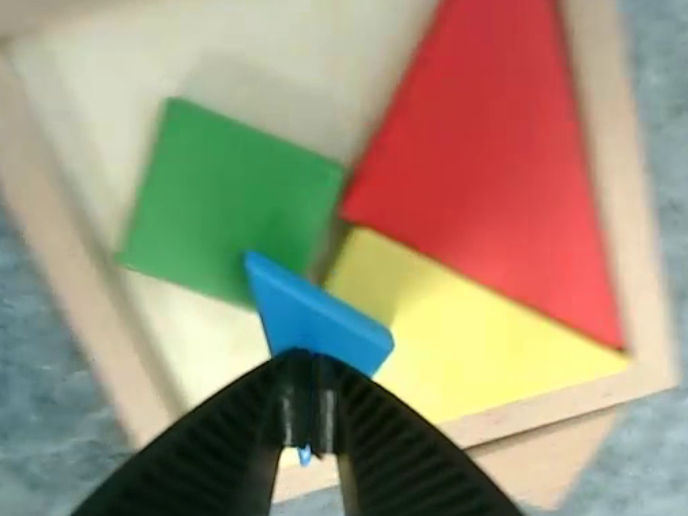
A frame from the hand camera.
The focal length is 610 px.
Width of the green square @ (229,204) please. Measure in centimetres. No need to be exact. Approximately 4 centimetres
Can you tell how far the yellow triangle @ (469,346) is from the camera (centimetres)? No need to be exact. Approximately 13 centimetres
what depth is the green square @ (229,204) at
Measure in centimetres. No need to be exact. Approximately 12 centimetres
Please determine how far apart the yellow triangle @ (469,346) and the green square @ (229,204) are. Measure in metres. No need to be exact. Approximately 0.06 metres
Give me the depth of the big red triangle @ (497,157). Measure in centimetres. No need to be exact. Approximately 12 centimetres
